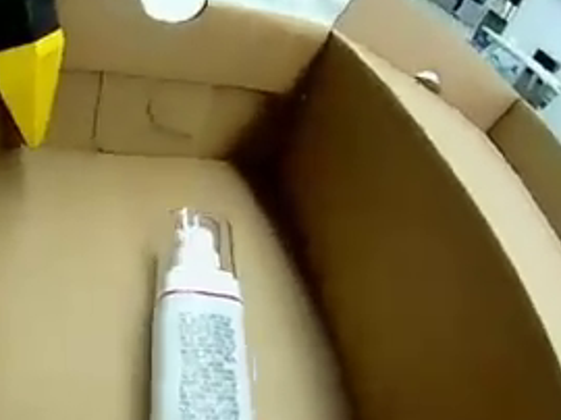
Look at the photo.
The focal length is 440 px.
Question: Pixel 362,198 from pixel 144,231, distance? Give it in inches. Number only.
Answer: 3.7

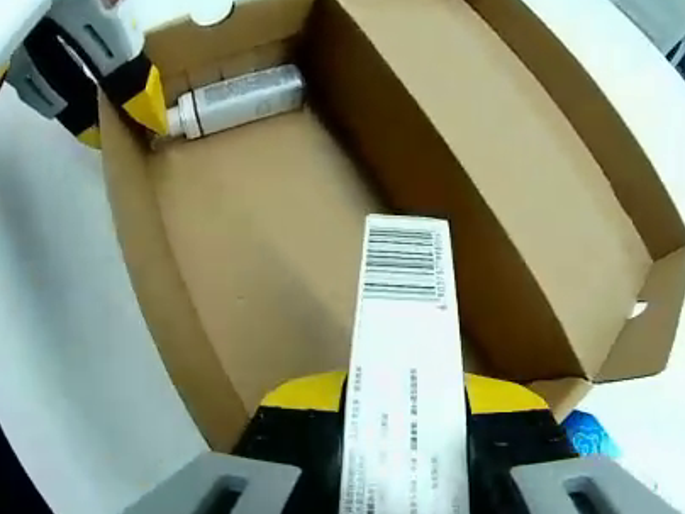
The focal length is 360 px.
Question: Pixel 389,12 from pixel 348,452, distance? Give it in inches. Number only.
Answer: 9.6

